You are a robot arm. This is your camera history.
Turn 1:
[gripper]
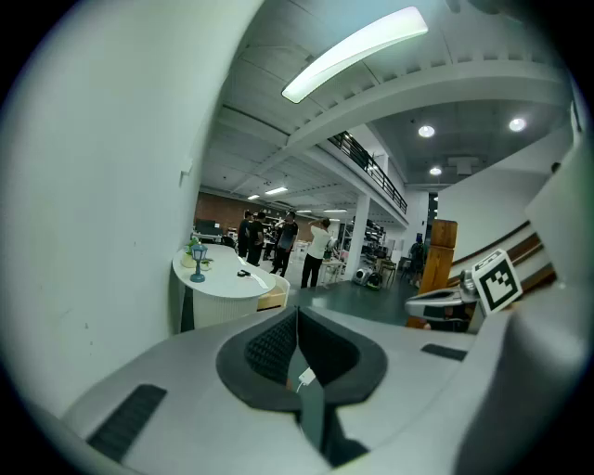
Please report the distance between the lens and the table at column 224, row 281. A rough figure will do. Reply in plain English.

The table at column 224, row 281 sits about 0.7 m away.

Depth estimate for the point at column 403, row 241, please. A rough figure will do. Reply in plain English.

It's about 6.2 m away.

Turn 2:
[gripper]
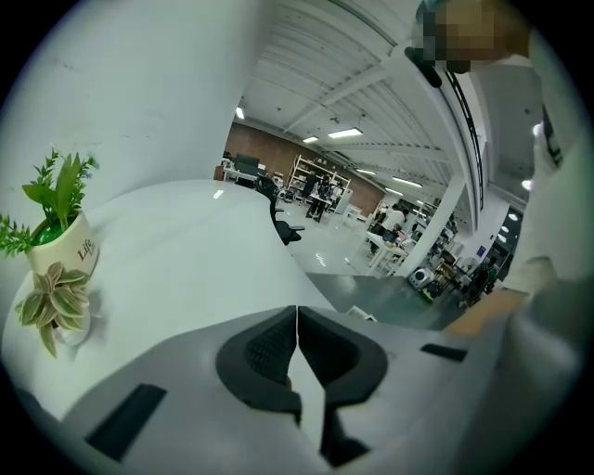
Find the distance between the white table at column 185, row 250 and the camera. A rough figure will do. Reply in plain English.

About 0.2 m.

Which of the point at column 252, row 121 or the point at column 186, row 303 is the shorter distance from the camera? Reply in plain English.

The point at column 186, row 303, I think.

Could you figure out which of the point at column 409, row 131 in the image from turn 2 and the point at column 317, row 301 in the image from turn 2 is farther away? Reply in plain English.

The point at column 409, row 131 in the image from turn 2 is more distant.

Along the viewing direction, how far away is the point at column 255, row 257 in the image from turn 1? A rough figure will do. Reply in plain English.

Around 3.0 m.

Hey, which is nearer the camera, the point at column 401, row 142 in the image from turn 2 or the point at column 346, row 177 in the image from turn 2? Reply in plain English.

Going with the point at column 401, row 142 in the image from turn 2.

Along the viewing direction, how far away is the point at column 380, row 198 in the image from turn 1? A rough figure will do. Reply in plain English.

It's 4.0 m away.

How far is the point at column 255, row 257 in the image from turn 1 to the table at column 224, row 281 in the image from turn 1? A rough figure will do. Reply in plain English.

approx 2.4 m

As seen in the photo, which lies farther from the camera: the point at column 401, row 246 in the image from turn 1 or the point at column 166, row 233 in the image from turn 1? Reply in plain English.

Looks like the point at column 401, row 246 in the image from turn 1.

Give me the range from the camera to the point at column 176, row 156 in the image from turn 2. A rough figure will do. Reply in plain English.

Depth: 0.5 m.

